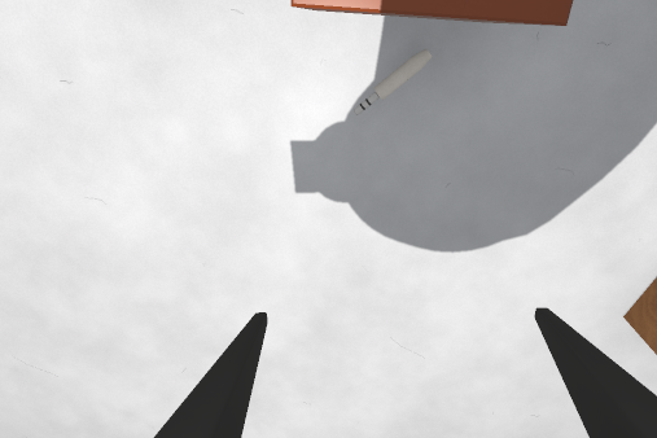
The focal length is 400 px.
[INFO] lateral move to align with pixel column 296, row 60 (m): 0.041 to the left
[INFO] depth at pixel column 75, row 297 (m): 0.245
[INFO] forward reach from the jaw tips to the plug at column 395, row 79 (m): 0.103
[INFO] TCP to pixel column 296, row 60 along tool axis (m): 0.110
[INFO] the plug at column 395, row 79 up/down offset (gripper frame) (m): 0.049 up
[INFO] Euclidean distance to pixel column 280, row 220 from fingertips (m): 0.126
